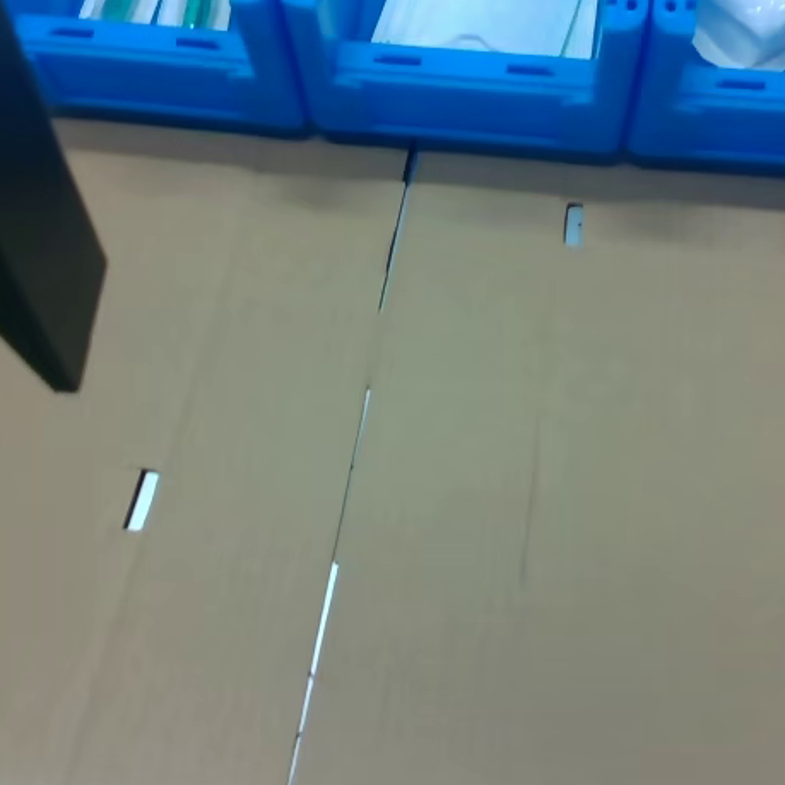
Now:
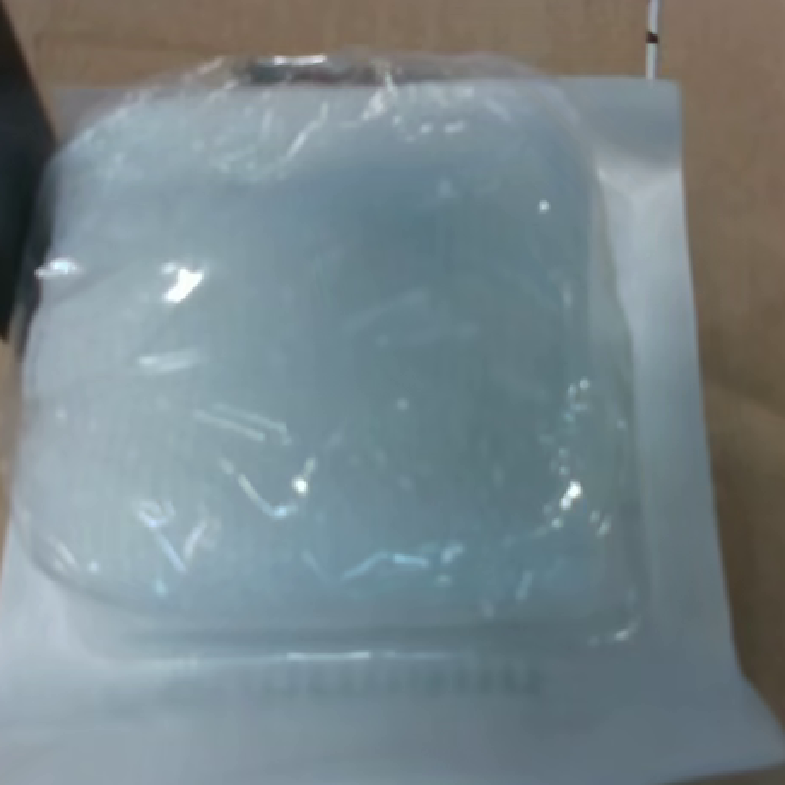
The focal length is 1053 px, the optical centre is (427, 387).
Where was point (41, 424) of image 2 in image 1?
out of view
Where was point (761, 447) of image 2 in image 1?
out of view
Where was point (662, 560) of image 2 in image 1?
out of view
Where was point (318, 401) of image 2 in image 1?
out of view
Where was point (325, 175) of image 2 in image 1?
out of view
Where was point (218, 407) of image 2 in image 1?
out of view
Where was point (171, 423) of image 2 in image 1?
out of view
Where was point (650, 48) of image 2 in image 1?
out of view
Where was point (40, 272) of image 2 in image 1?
out of view
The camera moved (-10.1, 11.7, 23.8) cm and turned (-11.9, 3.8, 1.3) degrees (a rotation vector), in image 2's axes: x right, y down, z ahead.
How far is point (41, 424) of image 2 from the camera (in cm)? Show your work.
Match in image 1: out of view, so can't triangulate
Depth by eye: about 9.1 cm
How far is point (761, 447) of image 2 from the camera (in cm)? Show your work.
Match in image 1: out of view, so can't triangulate
Depth by eye: about 11.7 cm
